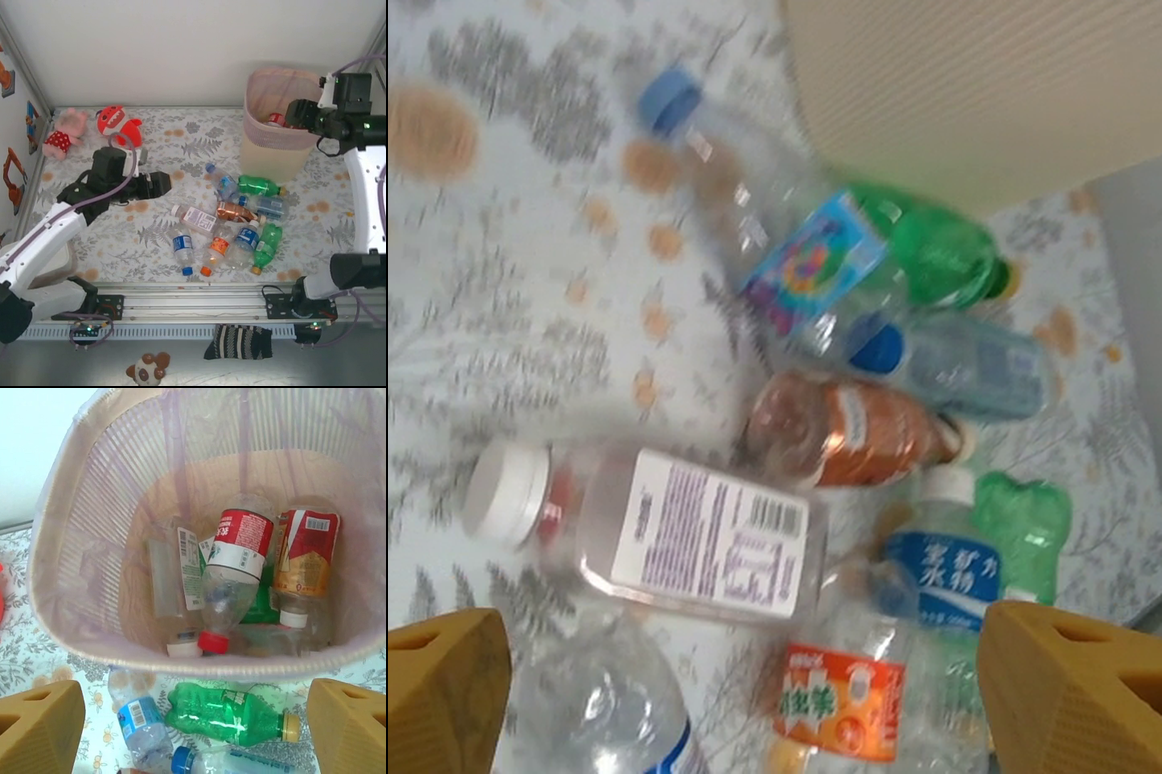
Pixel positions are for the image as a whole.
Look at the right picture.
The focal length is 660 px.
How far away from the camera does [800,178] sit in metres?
0.39

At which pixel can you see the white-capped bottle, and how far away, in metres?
(686,534), 0.266 metres

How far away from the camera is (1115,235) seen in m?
0.79

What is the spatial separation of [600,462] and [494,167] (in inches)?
5.49

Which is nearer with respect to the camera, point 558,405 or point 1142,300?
point 558,405

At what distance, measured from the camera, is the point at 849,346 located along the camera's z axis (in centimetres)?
33.9

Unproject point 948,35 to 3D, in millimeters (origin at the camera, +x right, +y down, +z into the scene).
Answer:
(84, -171, 327)

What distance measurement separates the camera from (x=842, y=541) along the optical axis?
1.241 feet

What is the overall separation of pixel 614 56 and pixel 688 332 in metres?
0.14

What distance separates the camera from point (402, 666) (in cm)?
7.1

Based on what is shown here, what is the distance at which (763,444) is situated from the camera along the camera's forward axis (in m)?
0.32

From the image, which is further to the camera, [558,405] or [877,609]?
[877,609]

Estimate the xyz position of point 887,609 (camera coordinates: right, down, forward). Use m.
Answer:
(0.053, 0.106, 0.318)

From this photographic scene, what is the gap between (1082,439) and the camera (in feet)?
1.89

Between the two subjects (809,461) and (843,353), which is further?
(843,353)

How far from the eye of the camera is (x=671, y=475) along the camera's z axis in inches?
10.43

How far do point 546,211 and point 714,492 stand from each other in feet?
0.48

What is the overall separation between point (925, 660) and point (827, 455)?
0.18 meters
